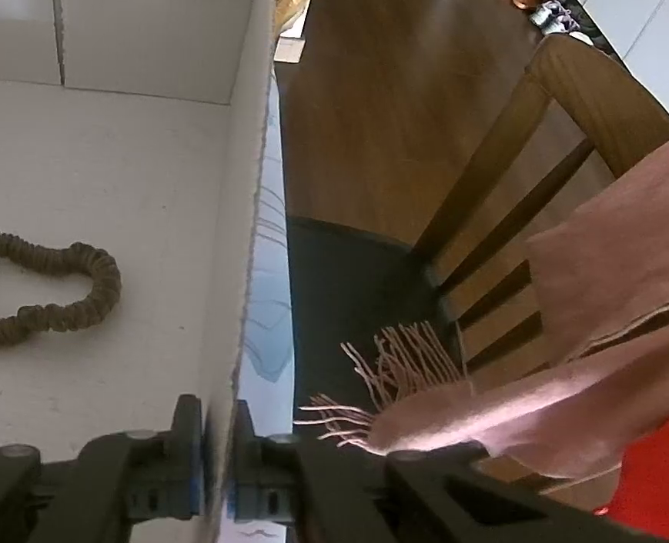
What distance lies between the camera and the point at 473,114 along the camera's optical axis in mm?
1630

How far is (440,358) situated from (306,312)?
0.504 feet

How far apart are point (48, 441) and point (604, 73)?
1.660 ft

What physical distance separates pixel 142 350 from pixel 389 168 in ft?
4.039

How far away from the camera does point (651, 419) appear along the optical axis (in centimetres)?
35.6

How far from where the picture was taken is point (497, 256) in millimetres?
685

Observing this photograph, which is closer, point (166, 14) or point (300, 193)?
point (166, 14)

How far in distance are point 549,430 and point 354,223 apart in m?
0.870

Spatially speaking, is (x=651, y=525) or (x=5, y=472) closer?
(x=5, y=472)

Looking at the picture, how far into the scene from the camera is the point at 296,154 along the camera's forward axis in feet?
4.414

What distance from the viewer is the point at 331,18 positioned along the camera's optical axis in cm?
171.5

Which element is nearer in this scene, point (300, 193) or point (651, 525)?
point (651, 525)

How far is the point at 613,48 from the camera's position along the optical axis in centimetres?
183.8

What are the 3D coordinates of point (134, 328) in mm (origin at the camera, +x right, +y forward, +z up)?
(-84, 232, -24)

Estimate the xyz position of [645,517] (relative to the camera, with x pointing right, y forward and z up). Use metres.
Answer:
(0.208, 0.309, -0.152)

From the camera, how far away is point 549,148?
164.5 centimetres

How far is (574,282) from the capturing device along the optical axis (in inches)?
18.45
